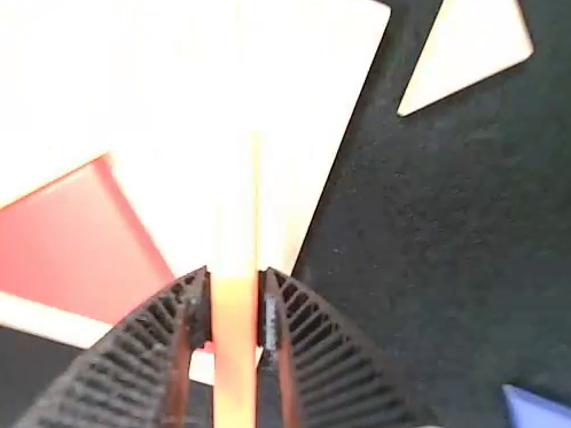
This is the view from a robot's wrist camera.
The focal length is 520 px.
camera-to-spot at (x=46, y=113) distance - 0.145m
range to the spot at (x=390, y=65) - 0.145m
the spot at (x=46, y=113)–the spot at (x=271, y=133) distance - 0.064m
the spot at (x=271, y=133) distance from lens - 0.148m
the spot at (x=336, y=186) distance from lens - 0.155m
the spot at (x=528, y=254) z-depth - 0.163m
